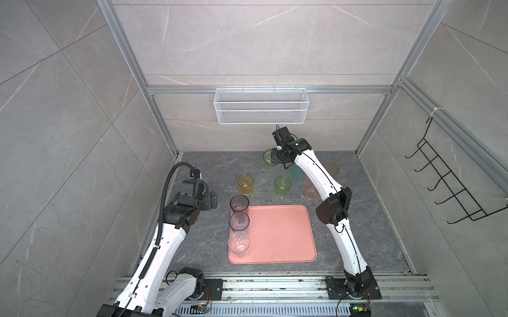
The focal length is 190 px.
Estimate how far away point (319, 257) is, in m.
0.83
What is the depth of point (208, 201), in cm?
69.2
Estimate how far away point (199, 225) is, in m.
0.92
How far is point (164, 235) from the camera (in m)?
0.47
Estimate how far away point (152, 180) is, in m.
1.02
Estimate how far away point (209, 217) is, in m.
0.95
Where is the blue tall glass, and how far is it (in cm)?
(238, 222), 86.0 cm
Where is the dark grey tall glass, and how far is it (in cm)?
(238, 201), 85.1 cm
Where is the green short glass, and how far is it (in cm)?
(282, 186), 104.7 cm
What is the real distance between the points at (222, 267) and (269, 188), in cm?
44.8
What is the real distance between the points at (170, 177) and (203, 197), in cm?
18.4
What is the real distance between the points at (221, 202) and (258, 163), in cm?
32.9
